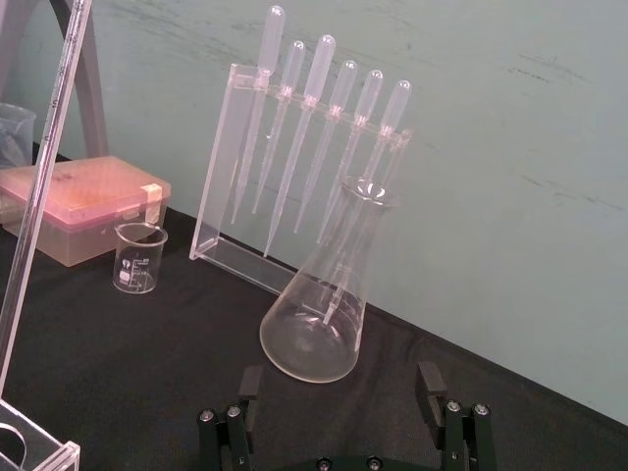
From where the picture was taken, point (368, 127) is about 32.1cm away.
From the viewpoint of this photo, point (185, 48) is 67.8cm away.
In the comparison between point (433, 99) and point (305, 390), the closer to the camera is point (305, 390).
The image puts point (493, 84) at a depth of 53.9cm.
